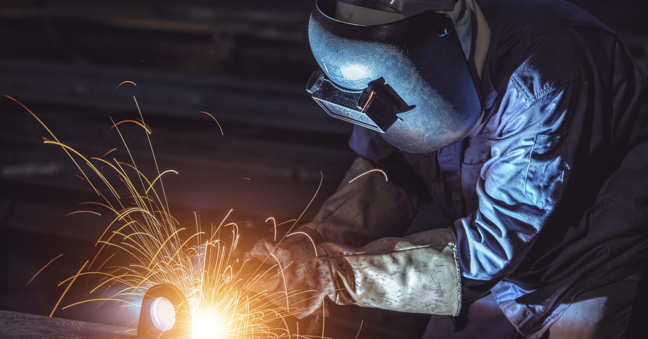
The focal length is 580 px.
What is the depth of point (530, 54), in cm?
88.4
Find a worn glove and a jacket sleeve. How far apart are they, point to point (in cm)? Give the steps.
Worn glove: pixel (365, 274), depth ≈ 98.8 cm
Jacket sleeve: pixel (517, 185), depth ≈ 90.0 cm
Gap across the image ≈ 27.8 cm
Depth gap = 98.8 − 90.0 = 8.8 cm
Distance = √(gap across the image² + depth gap²) = √(27.8² + 8.8²) = 29.2 cm
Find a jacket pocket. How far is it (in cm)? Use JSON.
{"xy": [545, 169], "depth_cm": 88.0}
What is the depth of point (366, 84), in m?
0.870
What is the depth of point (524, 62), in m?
0.885
